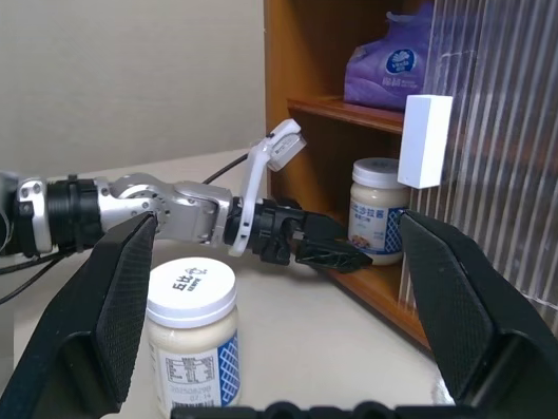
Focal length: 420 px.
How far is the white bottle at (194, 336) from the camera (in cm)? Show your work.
Real span: about 5.1 cm
Edges: (150, 340), (236, 333)
Apparent span = sqrt((236 - 150)^2 + (340 - 333)^2) = 86 px
Distance = focal length * real span / apparent span = 420 * 5.1 / 86 = 24.9 cm
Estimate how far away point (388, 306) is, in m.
0.34
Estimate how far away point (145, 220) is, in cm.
10.5
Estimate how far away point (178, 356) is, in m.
0.24
